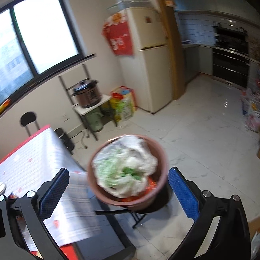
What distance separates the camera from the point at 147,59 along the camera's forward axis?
1168 millimetres

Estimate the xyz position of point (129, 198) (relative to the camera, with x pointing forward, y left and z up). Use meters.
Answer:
(0.323, -0.002, -0.202)

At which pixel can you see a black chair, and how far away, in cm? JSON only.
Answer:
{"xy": [28, 120], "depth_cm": 88.5}

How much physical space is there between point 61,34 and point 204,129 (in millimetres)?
2140

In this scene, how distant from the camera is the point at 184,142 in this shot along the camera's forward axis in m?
1.21

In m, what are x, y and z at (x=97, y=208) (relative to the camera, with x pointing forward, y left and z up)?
(0.855, 0.254, -0.657)

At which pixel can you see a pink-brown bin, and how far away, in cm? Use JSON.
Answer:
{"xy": [128, 172], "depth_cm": 34.4}

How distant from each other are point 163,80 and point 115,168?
142.9 centimetres

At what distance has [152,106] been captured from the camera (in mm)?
1549

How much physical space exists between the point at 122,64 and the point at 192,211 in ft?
5.51

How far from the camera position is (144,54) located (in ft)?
3.65

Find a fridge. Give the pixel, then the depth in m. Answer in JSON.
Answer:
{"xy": [150, 60], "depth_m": 1.198}

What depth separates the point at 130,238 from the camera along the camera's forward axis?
652mm

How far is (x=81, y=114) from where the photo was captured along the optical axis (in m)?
1.22

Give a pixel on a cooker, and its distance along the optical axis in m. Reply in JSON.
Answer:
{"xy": [86, 96], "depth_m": 1.167}

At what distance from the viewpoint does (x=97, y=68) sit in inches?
57.94

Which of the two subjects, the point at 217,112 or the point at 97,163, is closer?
the point at 97,163

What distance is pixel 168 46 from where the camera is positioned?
4.154 feet

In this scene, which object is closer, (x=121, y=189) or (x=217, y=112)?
(x=121, y=189)

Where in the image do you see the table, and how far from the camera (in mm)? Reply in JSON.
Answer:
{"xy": [42, 160], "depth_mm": 394}

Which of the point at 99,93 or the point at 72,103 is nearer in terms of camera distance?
the point at 99,93

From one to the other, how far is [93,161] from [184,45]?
2202mm
